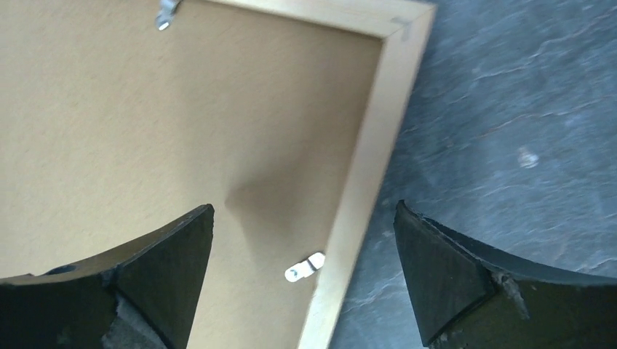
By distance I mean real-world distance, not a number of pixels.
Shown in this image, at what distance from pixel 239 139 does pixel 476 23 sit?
0.122 metres

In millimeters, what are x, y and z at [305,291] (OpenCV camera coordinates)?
(-1, 65, 175)

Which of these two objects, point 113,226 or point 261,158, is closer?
point 261,158

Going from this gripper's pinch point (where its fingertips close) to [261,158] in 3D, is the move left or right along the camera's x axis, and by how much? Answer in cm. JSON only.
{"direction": "left", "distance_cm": 2.2}

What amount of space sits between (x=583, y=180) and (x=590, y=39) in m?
0.058

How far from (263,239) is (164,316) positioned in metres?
0.081

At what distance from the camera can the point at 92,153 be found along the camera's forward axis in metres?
0.188

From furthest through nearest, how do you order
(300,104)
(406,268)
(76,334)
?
1. (300,104)
2. (406,268)
3. (76,334)

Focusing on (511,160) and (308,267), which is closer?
(511,160)

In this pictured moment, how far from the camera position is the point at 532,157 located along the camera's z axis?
0.138 m

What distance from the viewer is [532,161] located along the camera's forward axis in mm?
138

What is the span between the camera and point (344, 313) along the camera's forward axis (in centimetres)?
17.3

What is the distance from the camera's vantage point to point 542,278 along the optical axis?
0.205 ft

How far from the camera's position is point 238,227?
0.177 meters

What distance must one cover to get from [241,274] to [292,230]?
43mm

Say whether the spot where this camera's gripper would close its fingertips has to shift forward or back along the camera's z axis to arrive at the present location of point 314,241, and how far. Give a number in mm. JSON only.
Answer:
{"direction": "forward", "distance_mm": 19}

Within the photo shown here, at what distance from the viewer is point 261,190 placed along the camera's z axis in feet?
0.556

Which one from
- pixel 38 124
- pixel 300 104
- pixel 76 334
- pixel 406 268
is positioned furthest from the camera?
pixel 38 124

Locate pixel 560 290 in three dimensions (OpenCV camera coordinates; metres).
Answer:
(0.042, 0.019, 0.052)

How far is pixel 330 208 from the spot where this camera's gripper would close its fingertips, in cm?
1.9

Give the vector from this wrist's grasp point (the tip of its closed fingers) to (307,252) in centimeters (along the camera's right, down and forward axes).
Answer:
(0.2, 2.5, 2.1)

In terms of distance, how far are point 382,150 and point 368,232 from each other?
43 millimetres

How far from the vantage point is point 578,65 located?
0.420 feet

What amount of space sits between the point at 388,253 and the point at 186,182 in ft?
0.384

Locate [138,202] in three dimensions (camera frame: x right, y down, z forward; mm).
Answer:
(-101, 16, 188)

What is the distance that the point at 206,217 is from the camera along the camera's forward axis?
135 mm

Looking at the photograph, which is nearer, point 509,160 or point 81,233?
point 509,160
